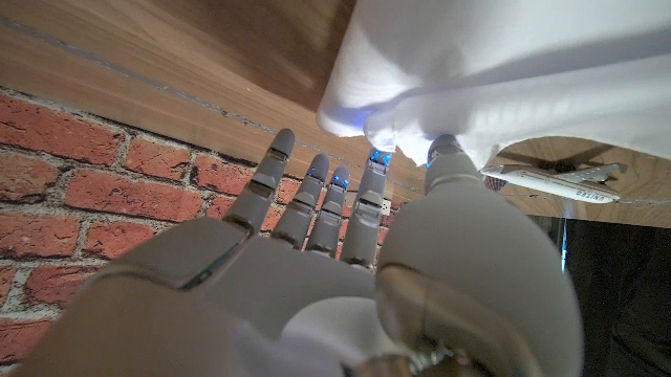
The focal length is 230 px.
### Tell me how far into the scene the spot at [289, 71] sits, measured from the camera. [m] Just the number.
0.143

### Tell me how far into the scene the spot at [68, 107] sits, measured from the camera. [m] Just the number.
0.341

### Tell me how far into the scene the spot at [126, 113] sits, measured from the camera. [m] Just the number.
0.312

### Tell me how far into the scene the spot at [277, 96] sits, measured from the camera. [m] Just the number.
0.181

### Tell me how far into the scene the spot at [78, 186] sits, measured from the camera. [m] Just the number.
0.352

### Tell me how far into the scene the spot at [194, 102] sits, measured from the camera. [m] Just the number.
0.227

